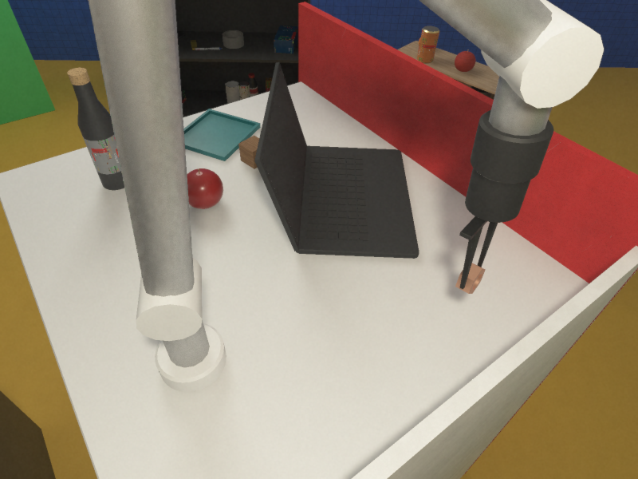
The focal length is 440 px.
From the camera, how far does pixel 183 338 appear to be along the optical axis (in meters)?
0.538

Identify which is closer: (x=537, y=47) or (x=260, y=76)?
(x=537, y=47)

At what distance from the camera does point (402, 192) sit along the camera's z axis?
34.98 inches

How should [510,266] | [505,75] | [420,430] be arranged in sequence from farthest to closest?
[510,266], [420,430], [505,75]

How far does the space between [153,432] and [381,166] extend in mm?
656

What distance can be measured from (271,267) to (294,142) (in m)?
0.270

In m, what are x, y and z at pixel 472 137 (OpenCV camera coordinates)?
(0.288, -0.191, 0.829)

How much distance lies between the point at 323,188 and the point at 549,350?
488 millimetres

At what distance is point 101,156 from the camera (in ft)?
2.711

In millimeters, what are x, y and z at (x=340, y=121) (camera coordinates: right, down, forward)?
(52, -291, 1092)

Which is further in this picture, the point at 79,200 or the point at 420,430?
the point at 79,200

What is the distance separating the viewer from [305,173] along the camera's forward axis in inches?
36.31

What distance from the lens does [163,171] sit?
36.5 cm

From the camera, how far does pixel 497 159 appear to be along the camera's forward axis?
443 mm

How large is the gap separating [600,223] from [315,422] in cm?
53.3

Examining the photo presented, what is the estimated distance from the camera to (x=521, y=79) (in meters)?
0.370

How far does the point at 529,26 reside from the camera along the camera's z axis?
35.0 centimetres
